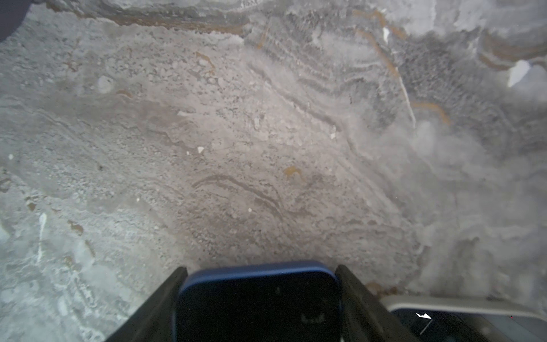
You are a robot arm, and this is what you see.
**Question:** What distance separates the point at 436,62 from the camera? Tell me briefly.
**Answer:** The distance from the camera to the point at 436,62 is 3.7 inches.

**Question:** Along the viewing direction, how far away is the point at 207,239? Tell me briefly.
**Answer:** In camera coordinates, the point at 207,239 has a depth of 4.2 inches.

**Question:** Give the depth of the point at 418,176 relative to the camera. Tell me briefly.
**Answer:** The estimated depth of the point at 418,176 from the camera is 3.7 inches.

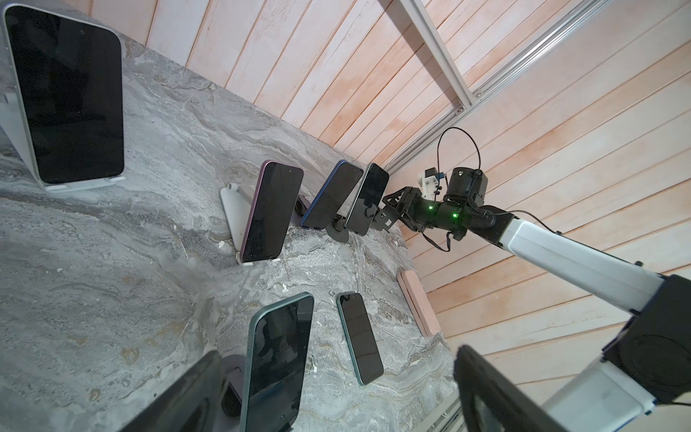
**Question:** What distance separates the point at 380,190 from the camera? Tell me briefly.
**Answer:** The distance from the camera to the point at 380,190 is 21.8 inches.

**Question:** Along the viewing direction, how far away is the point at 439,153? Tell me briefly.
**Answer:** In camera coordinates, the point at 439,153 has a depth of 33.9 inches.

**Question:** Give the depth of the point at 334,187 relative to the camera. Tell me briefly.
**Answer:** The estimated depth of the point at 334,187 from the camera is 17.6 inches.

